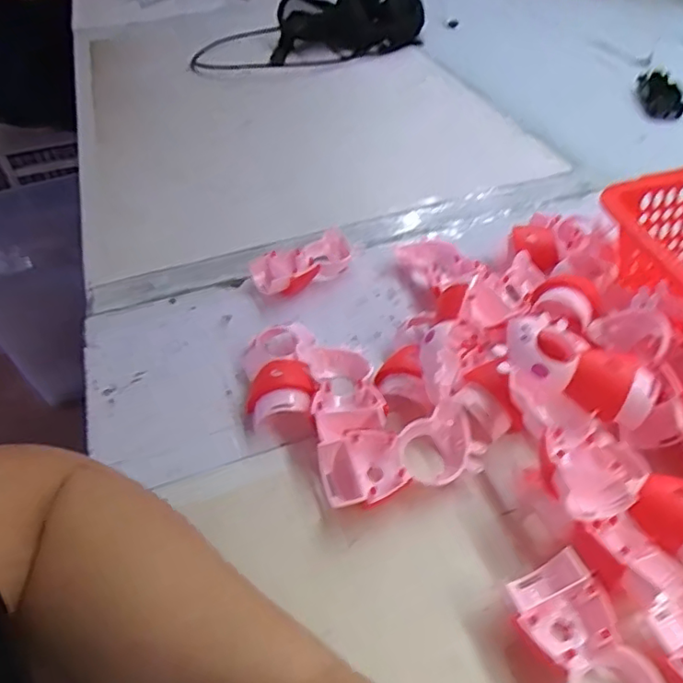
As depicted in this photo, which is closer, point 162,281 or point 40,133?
point 162,281

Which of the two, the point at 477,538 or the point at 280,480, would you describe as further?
the point at 280,480

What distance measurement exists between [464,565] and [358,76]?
81.5 centimetres

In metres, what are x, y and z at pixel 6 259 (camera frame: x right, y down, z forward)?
(-0.803, -0.195, 1.481)

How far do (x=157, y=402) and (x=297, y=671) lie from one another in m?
0.264

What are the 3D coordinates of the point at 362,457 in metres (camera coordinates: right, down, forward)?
(0.014, 0.078, 0.383)

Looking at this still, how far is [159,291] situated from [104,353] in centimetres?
8.3

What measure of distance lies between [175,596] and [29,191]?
158.7cm

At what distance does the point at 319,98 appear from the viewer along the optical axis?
892mm

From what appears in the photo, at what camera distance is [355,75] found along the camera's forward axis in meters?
0.948

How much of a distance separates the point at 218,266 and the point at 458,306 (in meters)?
0.268

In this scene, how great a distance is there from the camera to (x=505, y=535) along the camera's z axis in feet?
1.143

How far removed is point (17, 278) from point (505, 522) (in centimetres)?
117.3

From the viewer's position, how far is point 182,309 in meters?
0.544

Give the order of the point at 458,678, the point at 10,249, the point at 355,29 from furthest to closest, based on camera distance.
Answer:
1. the point at 10,249
2. the point at 355,29
3. the point at 458,678

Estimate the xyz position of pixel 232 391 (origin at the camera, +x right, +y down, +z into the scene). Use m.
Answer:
(-0.085, 0.040, 0.462)

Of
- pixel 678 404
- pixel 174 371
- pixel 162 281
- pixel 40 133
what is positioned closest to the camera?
pixel 678 404

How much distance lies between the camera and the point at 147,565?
0.958 feet

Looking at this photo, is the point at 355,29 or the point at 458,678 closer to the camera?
the point at 458,678

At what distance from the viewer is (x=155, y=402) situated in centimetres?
46.4

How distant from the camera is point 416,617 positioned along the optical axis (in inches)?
12.50

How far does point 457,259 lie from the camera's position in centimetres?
51.8

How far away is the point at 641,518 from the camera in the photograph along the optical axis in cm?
32.7
